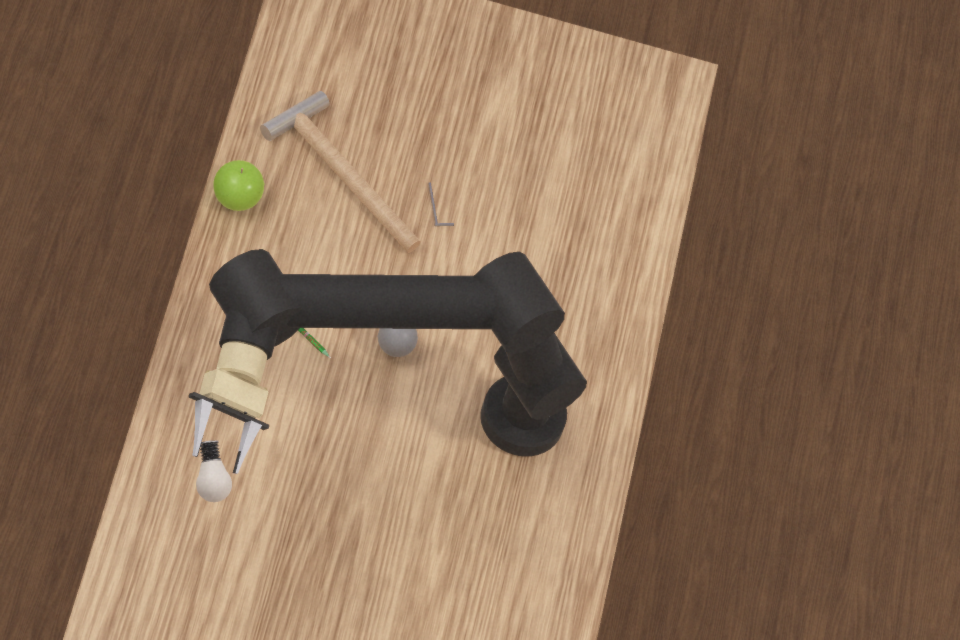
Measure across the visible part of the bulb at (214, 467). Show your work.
Actual size ≈ 7.8 cm
Endpoints: (214, 440), (214, 501)
Size in the image = 501 - 440 = 61 px
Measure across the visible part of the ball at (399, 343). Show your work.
Actual size ≈ 5.3 cm
Endpoints: (378, 343), (416, 343)
Size in the image = 416 - 378 = 38 px
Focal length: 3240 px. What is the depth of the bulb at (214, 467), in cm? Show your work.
Distance = focal length · actual size / size in the image = 3240 · 7.8 / 61 = 414.3 cm
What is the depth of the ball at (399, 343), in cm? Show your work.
Distance = focal length · actual size / size in the image = 3240 · 5.3 / 38 = 451.9 cm
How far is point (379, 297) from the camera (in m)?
4.178
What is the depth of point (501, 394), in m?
4.560
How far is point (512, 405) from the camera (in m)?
4.506
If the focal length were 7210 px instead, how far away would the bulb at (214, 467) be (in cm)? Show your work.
Distance = focal length · actual size / size in the image = 7210 · 7.8 / 61 = 921.9 cm
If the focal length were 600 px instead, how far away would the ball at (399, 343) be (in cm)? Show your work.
Distance = focal length · actual size / size in the image = 600 · 5.3 / 38 = 83.7 cm
